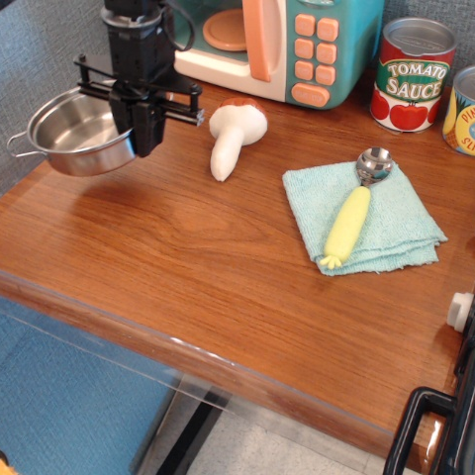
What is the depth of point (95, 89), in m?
0.466
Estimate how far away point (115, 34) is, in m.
0.417
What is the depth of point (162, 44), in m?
0.440
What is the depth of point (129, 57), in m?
0.427
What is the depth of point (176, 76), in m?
0.449
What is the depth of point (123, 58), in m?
0.429
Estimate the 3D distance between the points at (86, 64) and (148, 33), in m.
0.072
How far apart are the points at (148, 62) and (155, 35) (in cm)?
2.0
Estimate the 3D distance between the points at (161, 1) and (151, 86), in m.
0.060
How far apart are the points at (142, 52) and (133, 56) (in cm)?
0.9
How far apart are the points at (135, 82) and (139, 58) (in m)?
0.021
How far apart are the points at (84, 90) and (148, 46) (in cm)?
8.1
